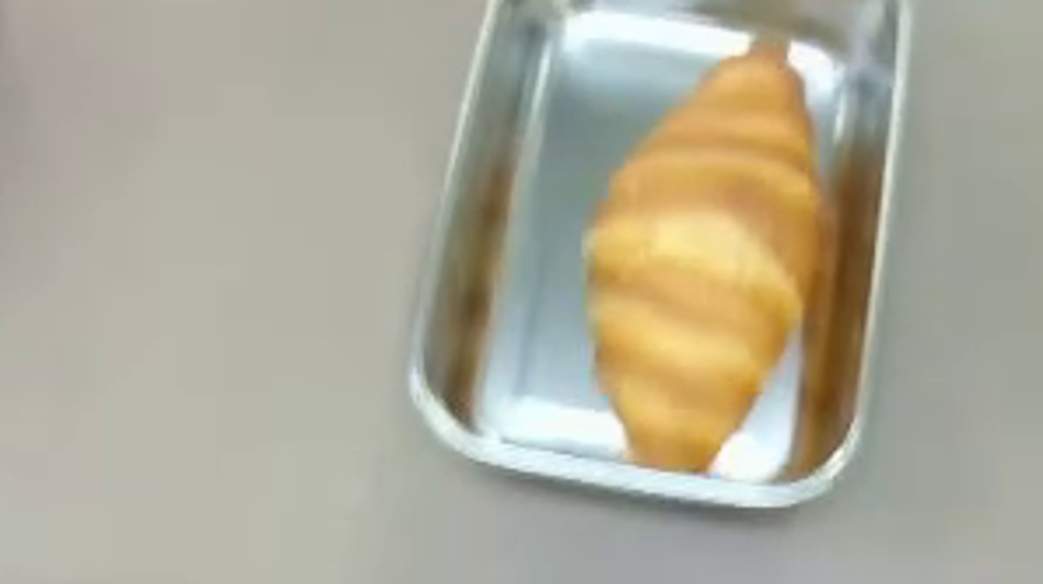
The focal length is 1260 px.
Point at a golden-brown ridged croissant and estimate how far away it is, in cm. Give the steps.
Pixel: (705, 225)
Endpoints: (586, 258), (817, 258)
Apparent size = 817 − 586 = 231 px
Real size ≈ 6.9 cm
Depth = focal length × real size / apparent size = 1260 × 6.9 / 231 = 37.6 cm
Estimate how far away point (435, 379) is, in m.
0.36
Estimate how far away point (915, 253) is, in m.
0.41
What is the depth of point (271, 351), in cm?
40.0
